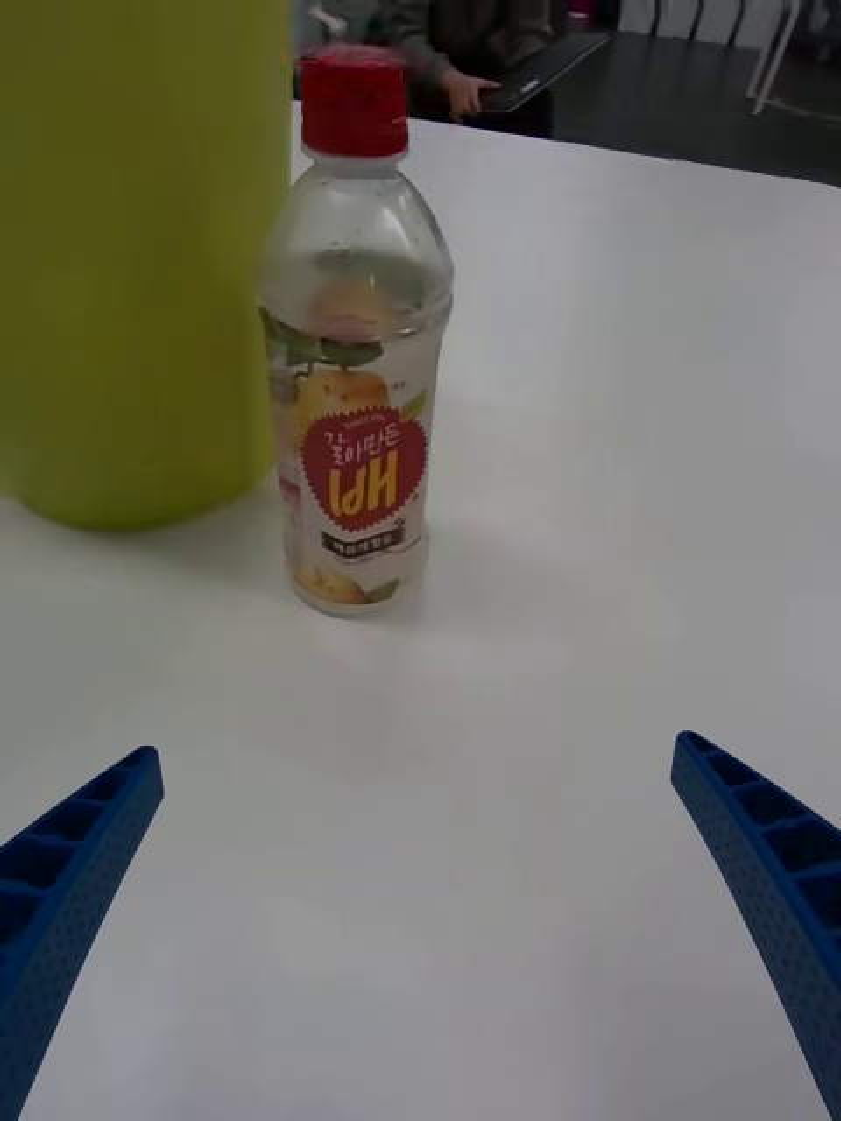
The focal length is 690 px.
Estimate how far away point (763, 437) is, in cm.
42.2
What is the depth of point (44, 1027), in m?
0.090
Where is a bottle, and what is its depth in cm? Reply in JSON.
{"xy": [354, 293], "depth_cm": 20.9}
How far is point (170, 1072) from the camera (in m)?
0.192
